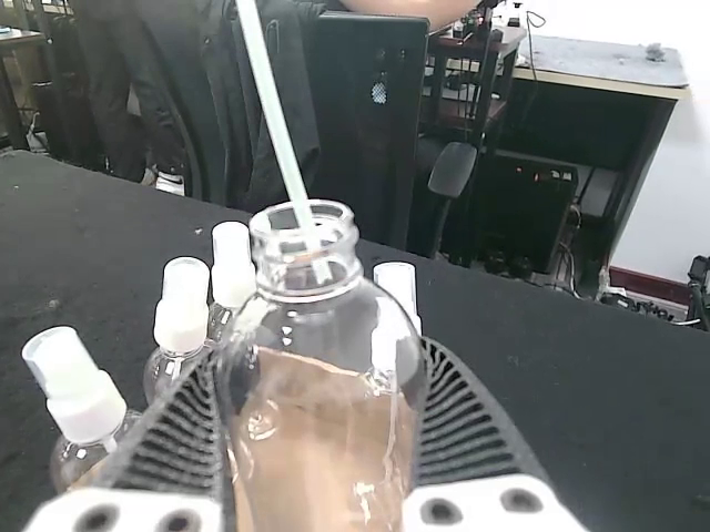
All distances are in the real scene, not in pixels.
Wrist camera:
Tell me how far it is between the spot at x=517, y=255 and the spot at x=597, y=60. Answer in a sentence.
It's about 61.5 centimetres.
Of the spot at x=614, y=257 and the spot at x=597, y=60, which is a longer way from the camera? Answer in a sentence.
That would be the spot at x=614, y=257.
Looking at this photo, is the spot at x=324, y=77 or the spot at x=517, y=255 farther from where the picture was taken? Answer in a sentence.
The spot at x=517, y=255, it's more distant.
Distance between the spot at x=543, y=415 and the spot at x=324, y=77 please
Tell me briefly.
About 49.3 centimetres.
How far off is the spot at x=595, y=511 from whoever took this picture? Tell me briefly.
Roughly 27.8 centimetres.
